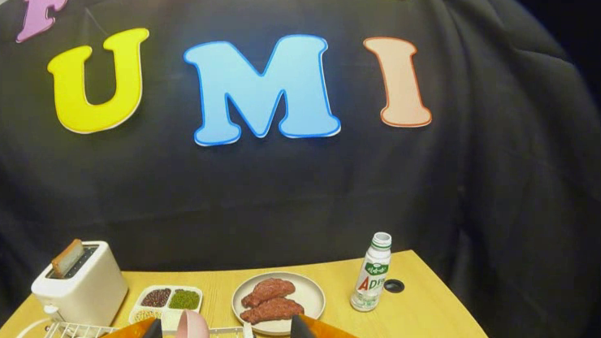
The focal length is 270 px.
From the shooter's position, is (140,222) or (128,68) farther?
(140,222)

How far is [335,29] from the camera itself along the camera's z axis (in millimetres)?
593

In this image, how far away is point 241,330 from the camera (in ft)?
1.11

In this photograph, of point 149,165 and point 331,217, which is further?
point 331,217

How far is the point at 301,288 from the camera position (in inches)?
21.57

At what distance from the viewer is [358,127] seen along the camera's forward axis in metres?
0.65

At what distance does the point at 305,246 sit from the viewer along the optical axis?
68.4cm

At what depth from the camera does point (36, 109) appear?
1.433 ft

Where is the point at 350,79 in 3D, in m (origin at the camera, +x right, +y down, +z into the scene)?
(0.134, -0.255, 0.621)

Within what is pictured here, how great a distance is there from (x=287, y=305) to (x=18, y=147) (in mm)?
870

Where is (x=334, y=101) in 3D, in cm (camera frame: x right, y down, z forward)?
(8.7, -18.5, 62.3)

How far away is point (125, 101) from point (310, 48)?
0.46 m

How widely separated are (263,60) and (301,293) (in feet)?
2.00

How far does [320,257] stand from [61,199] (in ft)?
2.48

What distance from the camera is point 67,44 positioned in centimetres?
43.3

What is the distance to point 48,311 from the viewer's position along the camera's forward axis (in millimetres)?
234

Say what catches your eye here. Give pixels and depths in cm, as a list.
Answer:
- cream-white toaster (81, 288): 30.6 cm
- bottle (372, 274): 44.9 cm
- bench (418, 327): 41.6 cm
- small white tray (162, 301): 44.6 cm
- beige dish (309, 301): 50.5 cm
